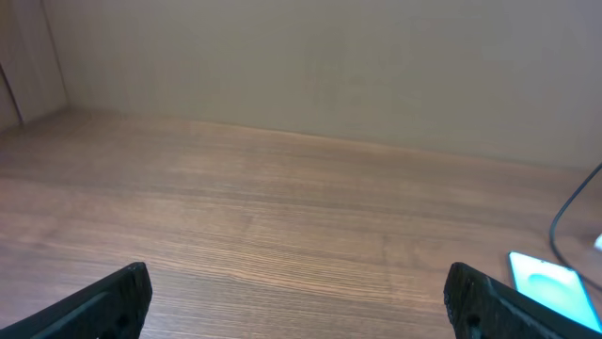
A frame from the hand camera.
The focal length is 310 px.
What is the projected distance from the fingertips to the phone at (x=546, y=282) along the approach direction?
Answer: 0.173 meters.
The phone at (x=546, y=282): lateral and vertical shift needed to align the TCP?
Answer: Right by 0.269 meters / down by 0.182 meters.
